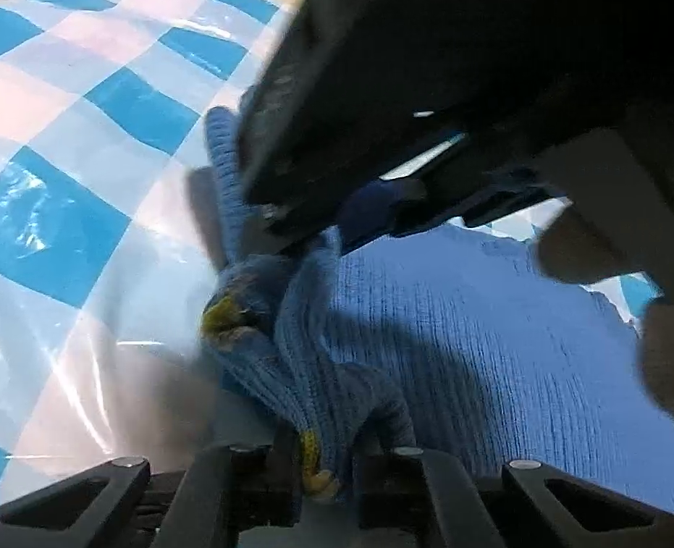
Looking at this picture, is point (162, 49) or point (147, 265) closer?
point (147, 265)

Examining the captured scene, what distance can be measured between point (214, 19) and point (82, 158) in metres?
0.233

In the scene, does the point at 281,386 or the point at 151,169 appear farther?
the point at 151,169

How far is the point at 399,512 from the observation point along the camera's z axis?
0.098 metres

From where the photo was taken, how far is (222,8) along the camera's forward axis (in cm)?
39.8

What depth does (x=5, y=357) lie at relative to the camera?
13.6 centimetres

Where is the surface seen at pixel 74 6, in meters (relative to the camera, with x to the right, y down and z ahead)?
(-0.172, -0.179, 0.295)

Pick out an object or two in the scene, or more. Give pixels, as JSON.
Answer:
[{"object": "bunched hem", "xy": [316, 461]}]

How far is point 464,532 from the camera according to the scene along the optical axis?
7.1cm

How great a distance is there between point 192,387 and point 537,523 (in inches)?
4.83

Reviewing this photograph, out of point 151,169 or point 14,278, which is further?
point 151,169

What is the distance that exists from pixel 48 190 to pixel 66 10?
7.23 inches

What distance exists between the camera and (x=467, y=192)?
0.540ft

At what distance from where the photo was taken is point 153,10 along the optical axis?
1.157 feet

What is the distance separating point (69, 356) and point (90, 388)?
0.012 metres

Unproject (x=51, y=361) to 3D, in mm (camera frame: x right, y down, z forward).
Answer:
(-86, 26, 145)

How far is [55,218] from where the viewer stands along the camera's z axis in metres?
0.177

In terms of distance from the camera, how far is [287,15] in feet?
1.452
